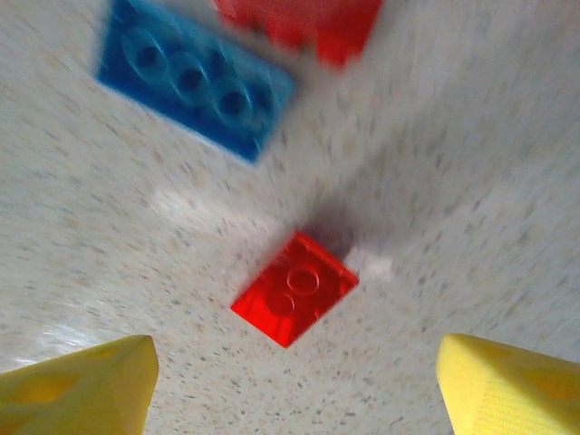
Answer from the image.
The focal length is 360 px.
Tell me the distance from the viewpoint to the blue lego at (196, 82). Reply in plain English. Roughly 11.7 centimetres from the viewpoint.
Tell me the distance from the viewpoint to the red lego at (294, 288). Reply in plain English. Roughly 14.4 centimetres from the viewpoint.
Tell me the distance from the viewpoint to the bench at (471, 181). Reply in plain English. Roughly 13.6 centimetres from the viewpoint.
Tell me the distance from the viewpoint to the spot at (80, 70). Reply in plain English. Roughly 14.4 centimetres from the viewpoint.
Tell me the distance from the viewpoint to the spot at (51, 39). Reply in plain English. Roughly 14.1 centimetres from the viewpoint.
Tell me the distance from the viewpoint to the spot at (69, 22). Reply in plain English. Roughly 13.7 centimetres from the viewpoint.
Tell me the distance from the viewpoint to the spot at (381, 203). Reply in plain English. Roughly 14.6 centimetres from the viewpoint.
